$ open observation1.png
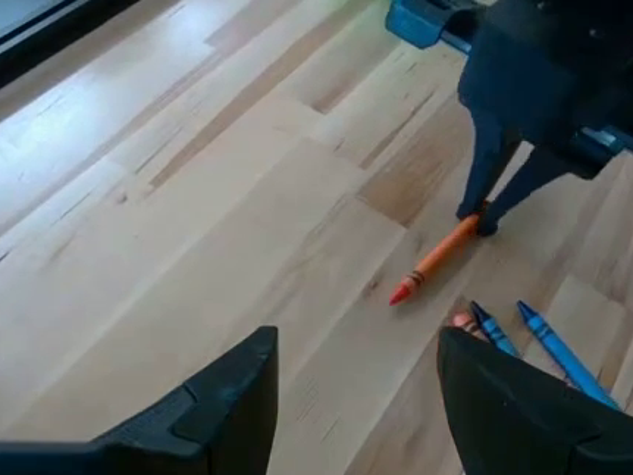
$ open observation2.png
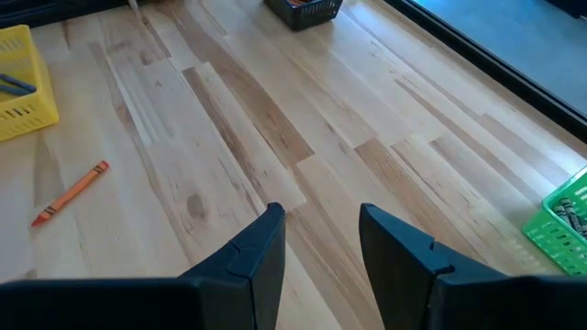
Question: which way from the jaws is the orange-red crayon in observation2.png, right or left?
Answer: left

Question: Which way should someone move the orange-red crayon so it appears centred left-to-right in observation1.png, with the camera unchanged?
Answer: left

